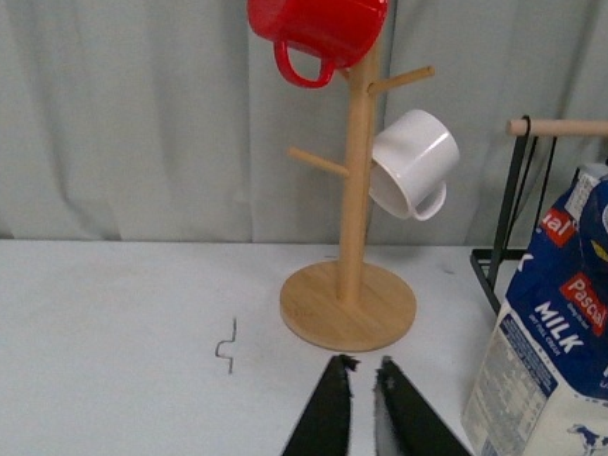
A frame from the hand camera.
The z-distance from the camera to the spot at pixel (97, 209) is 57.9 centimetres.
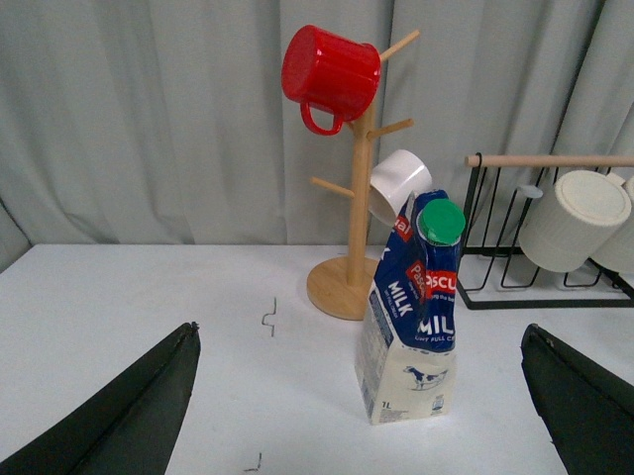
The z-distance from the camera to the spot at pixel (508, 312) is 49.1 centimetres.
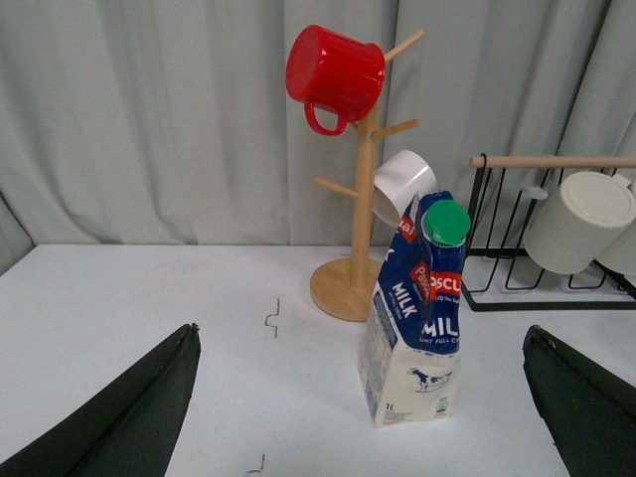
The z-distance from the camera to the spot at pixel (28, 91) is 46.5 centimetres.
